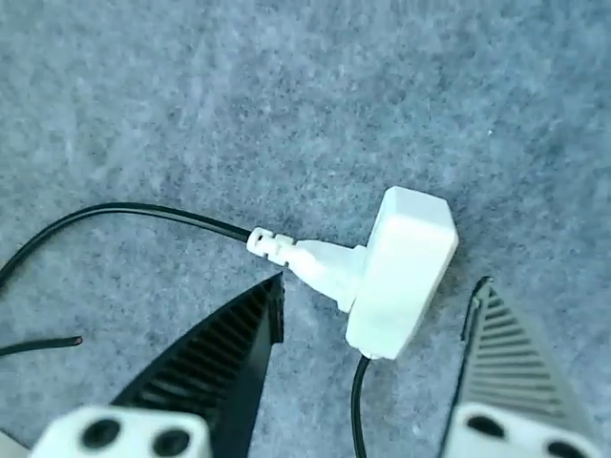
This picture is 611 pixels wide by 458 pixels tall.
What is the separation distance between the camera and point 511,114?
131 millimetres

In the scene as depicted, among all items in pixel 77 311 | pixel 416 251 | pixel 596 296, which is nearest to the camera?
pixel 416 251

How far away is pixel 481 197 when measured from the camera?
0.462 feet

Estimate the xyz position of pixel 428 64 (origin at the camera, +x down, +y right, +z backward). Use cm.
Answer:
(-4.9, 3.7, -12.8)

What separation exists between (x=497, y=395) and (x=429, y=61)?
93 millimetres

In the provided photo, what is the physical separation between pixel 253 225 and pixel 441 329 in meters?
0.079

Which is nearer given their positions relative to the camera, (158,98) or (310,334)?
(158,98)

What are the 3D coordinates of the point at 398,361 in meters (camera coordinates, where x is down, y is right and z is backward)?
(0.051, 0.036, -0.167)

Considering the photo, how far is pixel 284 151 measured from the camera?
0.143 metres

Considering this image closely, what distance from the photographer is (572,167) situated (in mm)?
134

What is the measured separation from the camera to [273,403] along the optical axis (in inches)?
7.14

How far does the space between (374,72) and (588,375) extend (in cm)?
13.5

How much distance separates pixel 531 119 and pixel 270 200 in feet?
0.281

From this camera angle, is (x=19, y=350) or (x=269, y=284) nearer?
(x=269, y=284)

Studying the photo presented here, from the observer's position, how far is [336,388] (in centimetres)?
17.5

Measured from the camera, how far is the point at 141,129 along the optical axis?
5.76 inches

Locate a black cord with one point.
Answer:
(123,207)

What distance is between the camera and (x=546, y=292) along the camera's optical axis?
15.0cm
